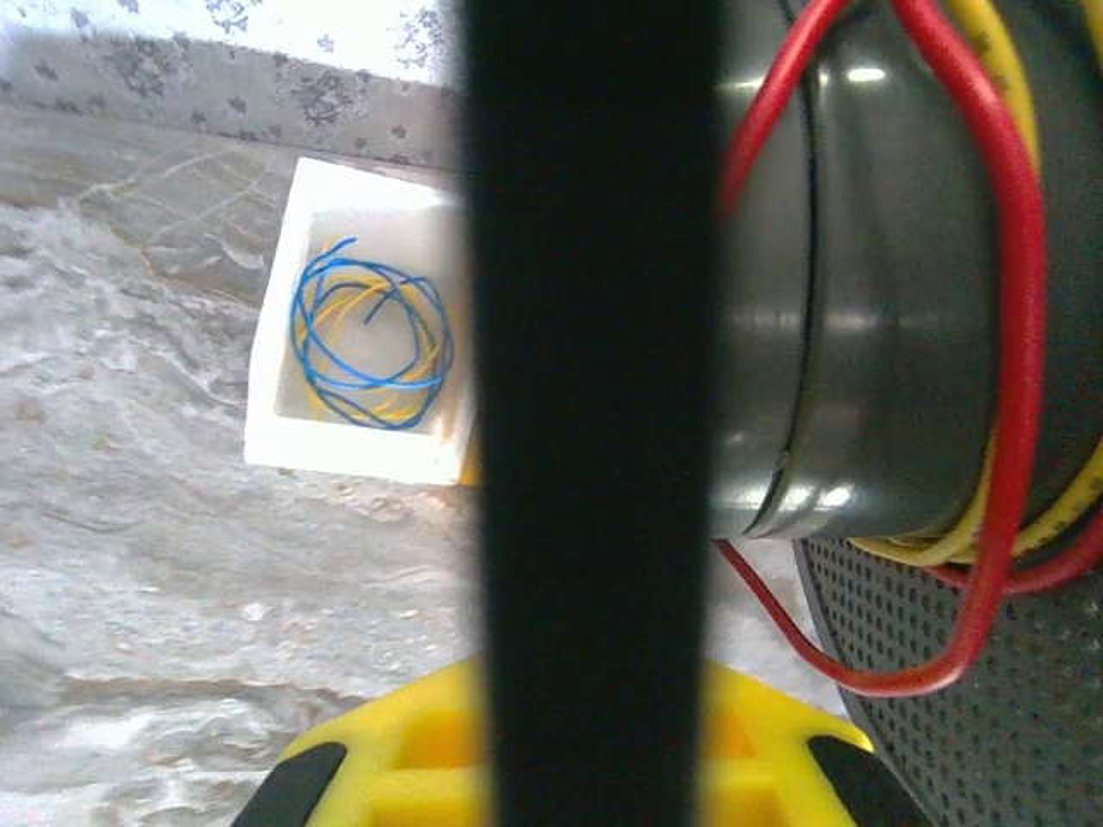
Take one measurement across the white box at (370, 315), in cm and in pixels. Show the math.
Actual size ≈ 18.7 cm
Opposite edges: (351, 473), (388, 177)
Size in the image = sqrt((388 - 351)^2 + (473 - 177)^2) = 298 px
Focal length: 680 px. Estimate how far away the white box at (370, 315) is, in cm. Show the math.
Distance from the camera = focal length * actual size / size in the image = 680 * 18.7 / 298 = 42.7 cm
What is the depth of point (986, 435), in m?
0.07
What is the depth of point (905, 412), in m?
0.07
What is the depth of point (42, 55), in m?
0.44
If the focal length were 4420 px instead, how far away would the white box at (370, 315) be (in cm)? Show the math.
Distance from the camera = focal length * actual size / size in the image = 4420 * 18.7 / 298 = 277.4 cm
